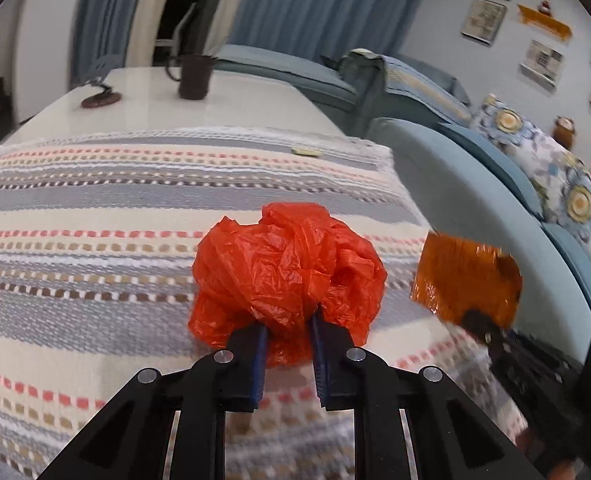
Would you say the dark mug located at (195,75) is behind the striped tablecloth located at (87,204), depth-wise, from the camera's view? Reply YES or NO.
YES

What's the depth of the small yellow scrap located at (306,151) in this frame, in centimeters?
Looks like 34.2cm.

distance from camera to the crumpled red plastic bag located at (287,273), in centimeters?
Around 10.9cm.

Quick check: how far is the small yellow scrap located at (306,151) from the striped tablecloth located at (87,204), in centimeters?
I'd say 28.2cm.

